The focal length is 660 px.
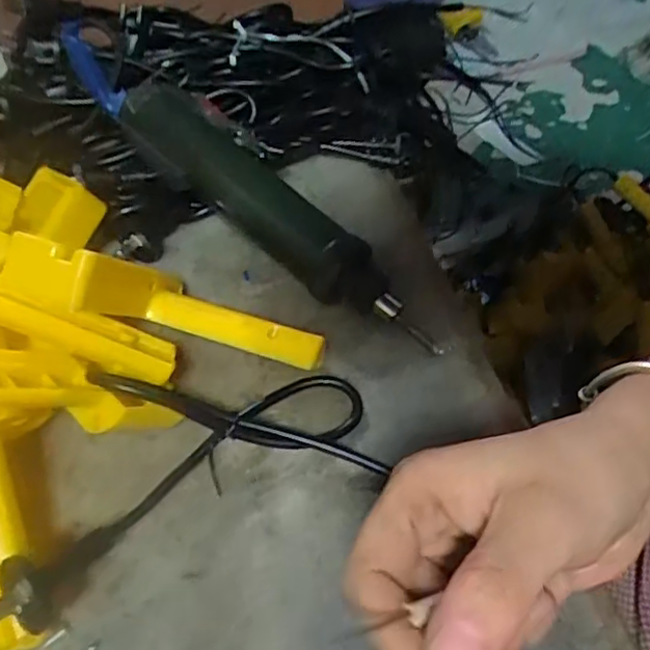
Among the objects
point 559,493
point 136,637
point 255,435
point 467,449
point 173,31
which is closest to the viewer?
point 559,493

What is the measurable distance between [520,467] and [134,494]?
0.694ft

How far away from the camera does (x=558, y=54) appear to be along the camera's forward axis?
6.565 ft

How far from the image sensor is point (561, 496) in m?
0.197

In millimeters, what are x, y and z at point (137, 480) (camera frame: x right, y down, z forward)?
(-98, 81, 345)

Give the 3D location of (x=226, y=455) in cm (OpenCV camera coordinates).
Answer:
(-5.2, 6.9, 34.9)

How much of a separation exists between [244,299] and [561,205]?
1121 mm

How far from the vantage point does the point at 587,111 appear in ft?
5.826

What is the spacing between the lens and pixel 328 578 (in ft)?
1.004

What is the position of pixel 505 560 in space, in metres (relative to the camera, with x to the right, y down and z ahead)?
(0.050, 0.066, 0.185)

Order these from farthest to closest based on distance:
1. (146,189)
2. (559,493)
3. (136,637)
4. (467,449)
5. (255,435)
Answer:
(146,189), (255,435), (136,637), (467,449), (559,493)

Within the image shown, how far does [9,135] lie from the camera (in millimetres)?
462

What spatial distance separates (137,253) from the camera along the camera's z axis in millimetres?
422

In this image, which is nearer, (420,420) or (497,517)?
(497,517)

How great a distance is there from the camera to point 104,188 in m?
0.438

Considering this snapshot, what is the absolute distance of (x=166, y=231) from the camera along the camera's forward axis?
0.465 metres

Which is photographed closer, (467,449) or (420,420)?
(467,449)

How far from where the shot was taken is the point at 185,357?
0.376 meters

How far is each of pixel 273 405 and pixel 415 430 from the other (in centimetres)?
7.7

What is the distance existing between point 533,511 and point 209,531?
18.2cm

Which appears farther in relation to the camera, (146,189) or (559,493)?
(146,189)

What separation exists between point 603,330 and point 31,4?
0.965 meters

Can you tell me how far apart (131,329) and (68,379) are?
42mm
